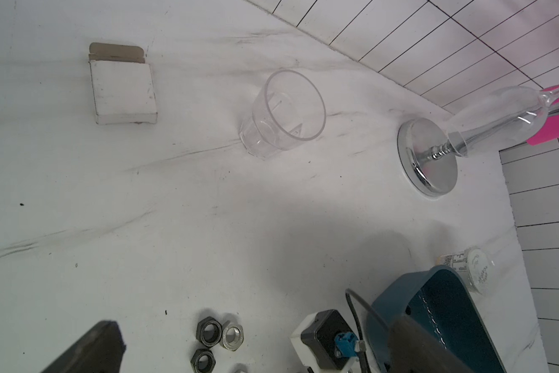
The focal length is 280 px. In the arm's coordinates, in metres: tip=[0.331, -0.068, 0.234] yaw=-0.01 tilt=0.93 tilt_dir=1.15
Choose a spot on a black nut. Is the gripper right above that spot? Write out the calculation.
Black nut: at (203, 362)
Spot straight below the gripper: (137, 299)
Offset right in the image ≈ 0.070 m
Offset up in the image ≈ -0.056 m
Image right, in the arm's axes = (cos(yaw), sin(yaw)) = (cos(-0.01), sin(-0.01)) = (1.000, -0.010)
Image up, in the arm's axes = (-sin(yaw), cos(yaw)) = (0.010, 1.000)
Move = offset right * image right + offset up * image up = 0.070 * (1.000, -0.010) + (-0.056) * (0.010, 1.000) = (0.069, -0.057) m
Goal = tip + move = (0.331, -0.068) + (0.069, -0.057) = (0.400, -0.125) m
Distance to move = sqrt(0.069^2 + (-0.057)^2) = 0.089 m
Lined up (within 0.02 m)? 0.089 >= 0.02, so no
